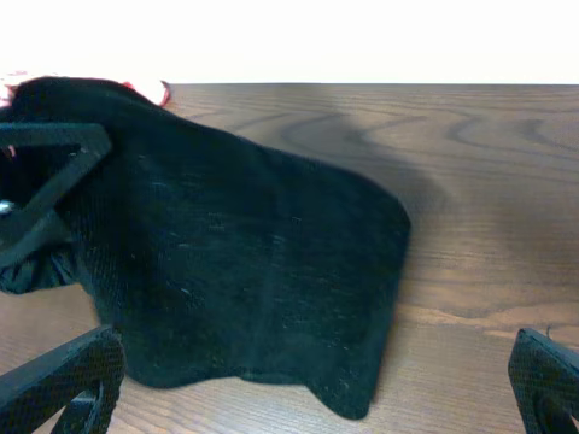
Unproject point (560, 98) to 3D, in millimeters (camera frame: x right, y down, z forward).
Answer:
(361, -158, 492)

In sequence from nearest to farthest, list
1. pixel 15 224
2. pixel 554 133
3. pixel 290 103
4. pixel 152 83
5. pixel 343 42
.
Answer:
pixel 15 224, pixel 554 133, pixel 343 42, pixel 290 103, pixel 152 83

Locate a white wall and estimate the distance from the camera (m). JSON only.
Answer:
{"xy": [419, 35], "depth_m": 0.497}

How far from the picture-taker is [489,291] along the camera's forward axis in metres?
0.413

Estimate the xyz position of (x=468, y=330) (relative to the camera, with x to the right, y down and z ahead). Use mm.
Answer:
(191, 121, 402)

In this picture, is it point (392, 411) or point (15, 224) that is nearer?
point (15, 224)

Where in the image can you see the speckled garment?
(237, 265)

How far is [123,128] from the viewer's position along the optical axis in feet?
0.801

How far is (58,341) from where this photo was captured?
21.42 inches

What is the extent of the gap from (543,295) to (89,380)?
0.442 m

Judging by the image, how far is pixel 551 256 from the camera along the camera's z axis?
41.0 cm

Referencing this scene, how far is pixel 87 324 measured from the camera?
1.781ft

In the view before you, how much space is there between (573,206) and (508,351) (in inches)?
7.39

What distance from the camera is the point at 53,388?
7.5 cm

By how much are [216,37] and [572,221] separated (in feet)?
1.780

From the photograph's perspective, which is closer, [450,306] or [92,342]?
[92,342]

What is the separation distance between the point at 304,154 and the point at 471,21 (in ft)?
0.894

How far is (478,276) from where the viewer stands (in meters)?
0.423

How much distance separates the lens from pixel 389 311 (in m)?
0.423
